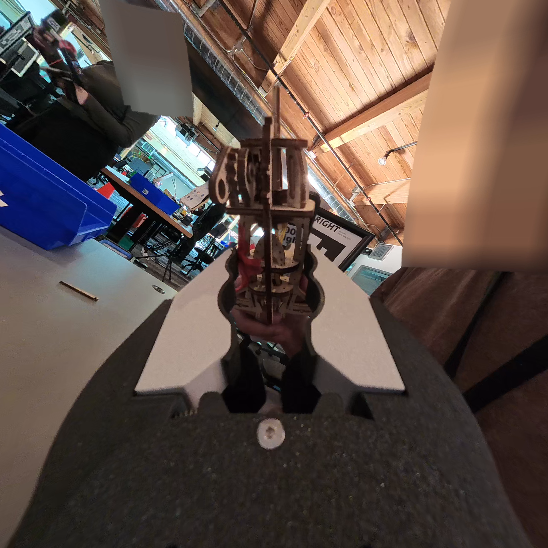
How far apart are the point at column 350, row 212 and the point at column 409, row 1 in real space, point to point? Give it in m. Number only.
2.635
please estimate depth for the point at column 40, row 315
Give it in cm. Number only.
25.7
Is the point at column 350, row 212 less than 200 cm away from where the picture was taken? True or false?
false
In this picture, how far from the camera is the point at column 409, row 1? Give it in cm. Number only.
197.8
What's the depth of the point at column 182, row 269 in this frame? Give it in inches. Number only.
158.3
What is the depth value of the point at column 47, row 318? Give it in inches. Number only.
10.3
